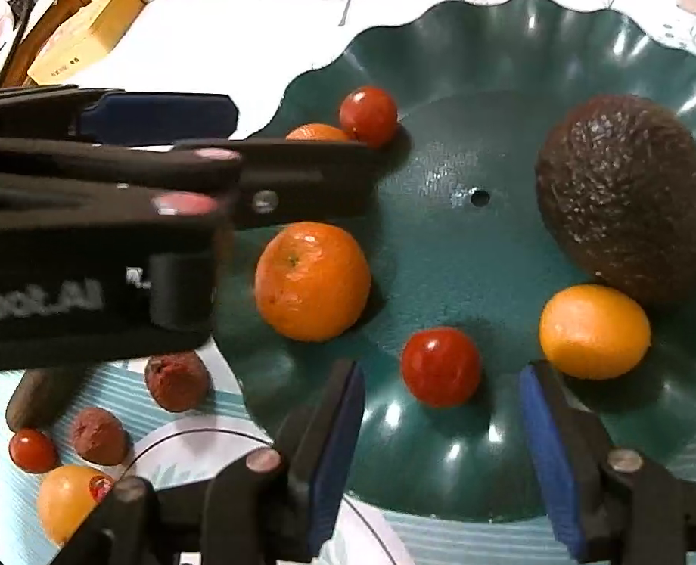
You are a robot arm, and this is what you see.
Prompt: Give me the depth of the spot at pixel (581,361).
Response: 127 millimetres.

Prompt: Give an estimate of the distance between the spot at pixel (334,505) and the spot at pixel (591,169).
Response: 113 millimetres.

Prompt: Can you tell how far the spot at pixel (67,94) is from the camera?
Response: 117 millimetres.

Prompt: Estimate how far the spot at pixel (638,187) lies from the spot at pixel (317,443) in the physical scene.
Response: 109 millimetres.

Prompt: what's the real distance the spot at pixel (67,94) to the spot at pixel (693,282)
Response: 206 millimetres.

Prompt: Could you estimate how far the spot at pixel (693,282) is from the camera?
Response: 116 millimetres.

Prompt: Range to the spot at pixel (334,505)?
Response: 87 millimetres.

